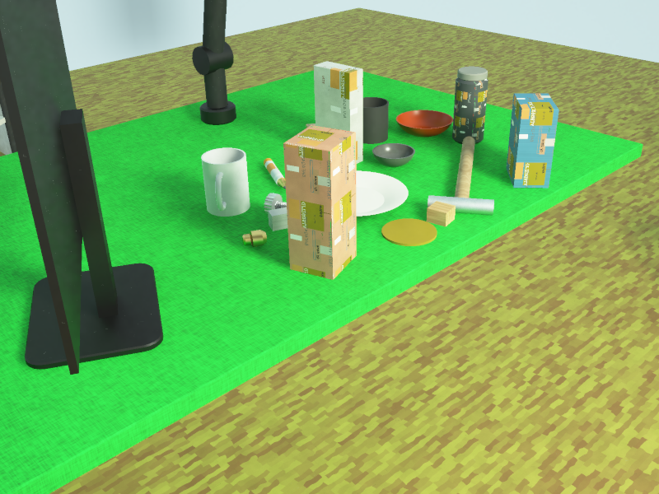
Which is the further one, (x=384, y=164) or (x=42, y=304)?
(x=384, y=164)

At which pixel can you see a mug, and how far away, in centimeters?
[226,181], 125.0 centimeters

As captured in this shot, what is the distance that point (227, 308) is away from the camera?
103.0 cm

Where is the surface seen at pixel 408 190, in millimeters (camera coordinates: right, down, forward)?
(143, -103, 1359)

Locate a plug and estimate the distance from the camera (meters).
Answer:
[254,238], 1.168 meters

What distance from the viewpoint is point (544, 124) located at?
129.8 cm

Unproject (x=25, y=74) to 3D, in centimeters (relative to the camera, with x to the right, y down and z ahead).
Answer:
(-26.7, -15.2, 65.7)

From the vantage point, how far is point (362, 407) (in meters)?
2.219

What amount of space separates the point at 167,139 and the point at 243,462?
926 millimetres

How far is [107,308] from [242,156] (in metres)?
0.404

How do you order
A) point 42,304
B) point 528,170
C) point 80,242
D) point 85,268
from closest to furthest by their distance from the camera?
1. point 80,242
2. point 42,304
3. point 85,268
4. point 528,170

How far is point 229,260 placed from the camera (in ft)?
3.762

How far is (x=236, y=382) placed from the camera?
3.025 feet

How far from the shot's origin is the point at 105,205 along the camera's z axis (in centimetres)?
133.0

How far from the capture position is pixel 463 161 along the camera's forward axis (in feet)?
4.624

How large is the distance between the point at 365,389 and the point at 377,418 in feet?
0.450

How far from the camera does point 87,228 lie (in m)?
0.935

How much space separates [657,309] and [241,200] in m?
1.908

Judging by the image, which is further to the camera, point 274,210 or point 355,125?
point 355,125
